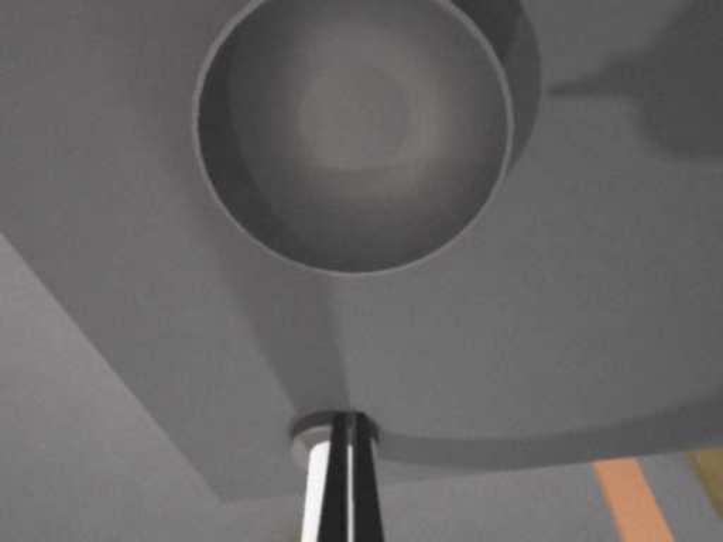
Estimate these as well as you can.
Could you figure out which of the bowl at <352, 130> and pixel <458, 434> is farther away? Pixel <458, 434>
Give the depth of pixel <33, 397> relative to the camera. [millimeters] A rough figure will do. 1848 mm
How far is pixel <264, 199> from where the picture was taken? [millimeters] A rough figure will do. 300 mm
What is the Euclidean distance between the bowl at <352, 130> and pixel <288, 386>? [millimeters] A rough figure will do. 254 mm
Estimate the distance from the camera to pixel <245, 510>. [millimeters] A rough figure will do. 2378 mm
